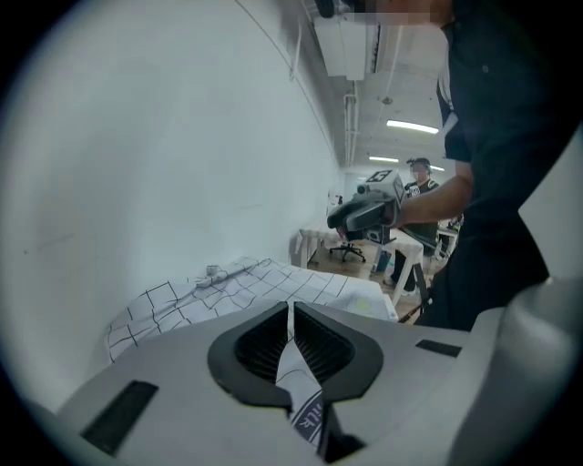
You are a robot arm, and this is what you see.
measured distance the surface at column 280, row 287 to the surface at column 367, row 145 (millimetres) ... 5710
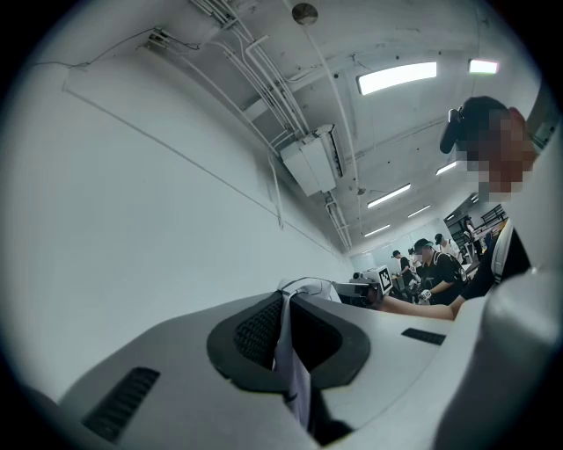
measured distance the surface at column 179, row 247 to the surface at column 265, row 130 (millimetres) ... 1648
